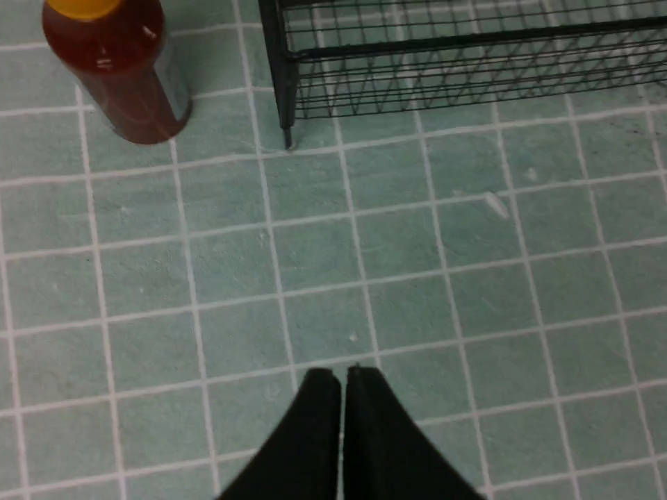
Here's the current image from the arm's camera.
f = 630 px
does the surface at (526, 359) exceed 50 cm in distance from the camera
Write 1 for yes and 0 for no.
0
Depth reading at the surface at (496, 156) (centimeters)?
That's 37.7 cm.
Give me the range from the camera to the surface at (357, 231). Give it in centimeters.
Roughly 36.1 cm.
Give me the range from the camera to the surface at (663, 217). Give it in centimeters.
Its depth is about 37.9 cm.
Depth to the surface at (367, 54), please. Give it in centimeters.
Depth: 25.5 cm.
